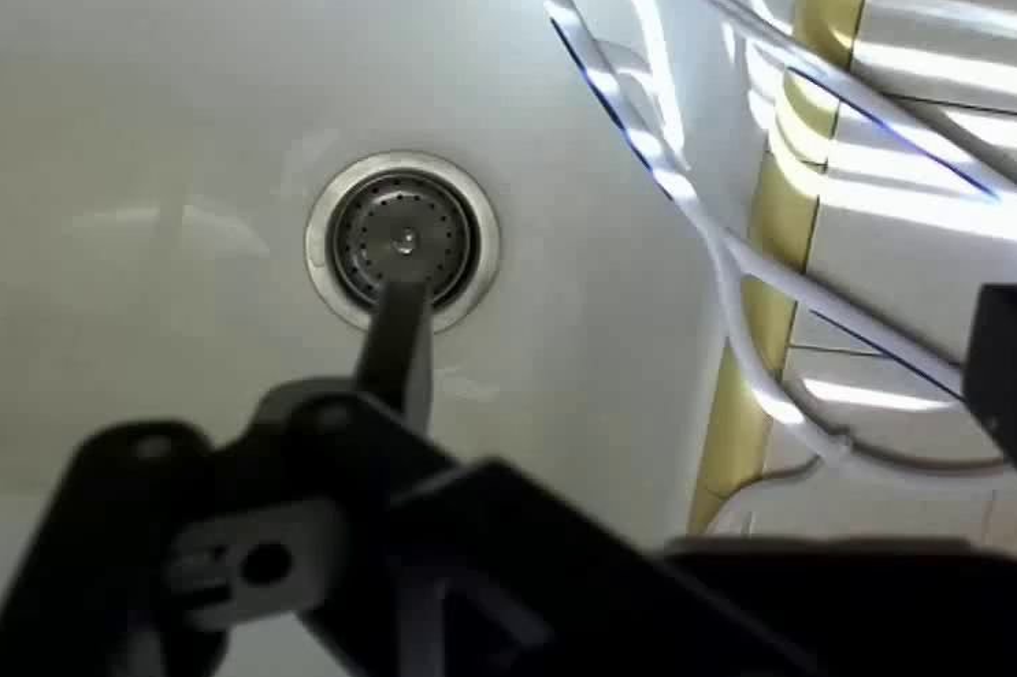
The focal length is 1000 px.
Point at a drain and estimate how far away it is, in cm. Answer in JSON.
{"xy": [398, 227], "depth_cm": 57.9}
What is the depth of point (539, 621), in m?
0.079
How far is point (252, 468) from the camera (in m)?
0.113
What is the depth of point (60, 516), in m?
0.097
